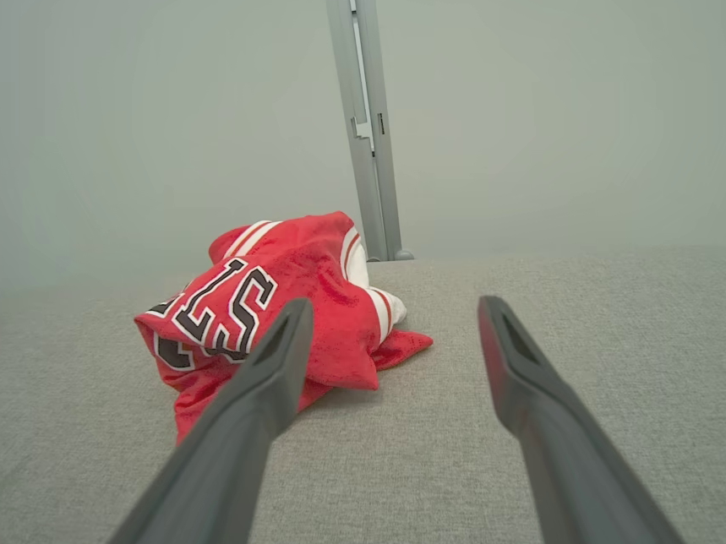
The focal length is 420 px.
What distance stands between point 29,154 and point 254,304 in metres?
0.90

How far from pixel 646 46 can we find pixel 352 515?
75.0 cm

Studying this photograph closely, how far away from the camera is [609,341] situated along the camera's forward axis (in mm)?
309

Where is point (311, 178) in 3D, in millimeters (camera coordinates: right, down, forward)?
(-95, -174, 789)

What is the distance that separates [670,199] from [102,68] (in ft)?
3.40

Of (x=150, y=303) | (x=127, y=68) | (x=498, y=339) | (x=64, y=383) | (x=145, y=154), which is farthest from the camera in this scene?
(x=145, y=154)

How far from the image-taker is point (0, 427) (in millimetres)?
325

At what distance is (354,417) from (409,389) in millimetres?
43

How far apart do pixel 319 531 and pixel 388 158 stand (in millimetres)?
648

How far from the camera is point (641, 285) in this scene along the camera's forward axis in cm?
37.9

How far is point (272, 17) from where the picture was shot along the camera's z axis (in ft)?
2.23

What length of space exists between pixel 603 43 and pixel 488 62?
17.1 cm

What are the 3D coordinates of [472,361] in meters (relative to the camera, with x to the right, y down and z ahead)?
(0.083, 0.068, 0.308)

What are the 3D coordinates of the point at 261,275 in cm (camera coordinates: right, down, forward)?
(-6.5, 0.3, 27.5)

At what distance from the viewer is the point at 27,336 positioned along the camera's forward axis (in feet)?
1.50

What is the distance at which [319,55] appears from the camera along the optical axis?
69.4 cm

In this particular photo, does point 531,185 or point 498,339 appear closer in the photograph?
point 498,339

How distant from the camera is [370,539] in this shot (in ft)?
0.69

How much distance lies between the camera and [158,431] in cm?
29.4

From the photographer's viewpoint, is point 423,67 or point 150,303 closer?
point 150,303

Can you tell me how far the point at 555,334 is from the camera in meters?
0.32

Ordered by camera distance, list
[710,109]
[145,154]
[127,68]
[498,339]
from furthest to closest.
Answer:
[145,154], [127,68], [710,109], [498,339]
